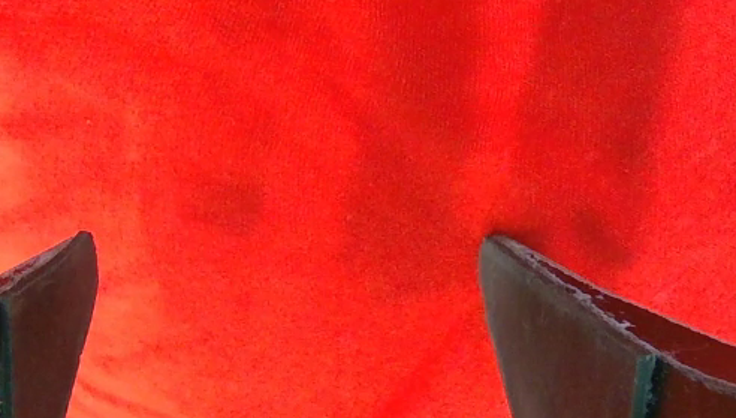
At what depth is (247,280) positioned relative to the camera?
0.17 meters

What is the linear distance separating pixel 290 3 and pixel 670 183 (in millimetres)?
88

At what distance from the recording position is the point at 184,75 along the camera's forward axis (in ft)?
0.48

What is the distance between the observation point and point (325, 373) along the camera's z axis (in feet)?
0.57

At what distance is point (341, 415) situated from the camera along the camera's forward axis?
0.589ft

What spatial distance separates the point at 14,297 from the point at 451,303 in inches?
3.84

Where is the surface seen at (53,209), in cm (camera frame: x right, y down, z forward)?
(-8.5, 0.0, 16.8)

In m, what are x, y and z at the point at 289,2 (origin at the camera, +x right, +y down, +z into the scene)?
(-0.017, -0.044, 0.135)

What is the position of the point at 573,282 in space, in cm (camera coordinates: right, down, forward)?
(3.5, 1.2, 11.7)

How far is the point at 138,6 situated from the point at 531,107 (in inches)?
3.54

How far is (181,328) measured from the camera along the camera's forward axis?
0.580 feet

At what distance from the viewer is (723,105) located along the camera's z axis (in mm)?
133

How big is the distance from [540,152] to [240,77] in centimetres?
6.8

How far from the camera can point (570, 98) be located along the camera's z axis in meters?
0.14

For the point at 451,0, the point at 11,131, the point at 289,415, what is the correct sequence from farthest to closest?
the point at 289,415 → the point at 11,131 → the point at 451,0

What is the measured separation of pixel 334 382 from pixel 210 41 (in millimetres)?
94

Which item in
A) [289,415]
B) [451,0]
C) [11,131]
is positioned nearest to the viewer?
[451,0]

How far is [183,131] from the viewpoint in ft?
0.50

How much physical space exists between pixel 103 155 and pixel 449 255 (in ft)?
0.29

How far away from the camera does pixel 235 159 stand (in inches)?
6.00

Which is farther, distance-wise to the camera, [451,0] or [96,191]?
[96,191]

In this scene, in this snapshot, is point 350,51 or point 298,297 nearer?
point 350,51

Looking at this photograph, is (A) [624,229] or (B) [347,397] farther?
(B) [347,397]
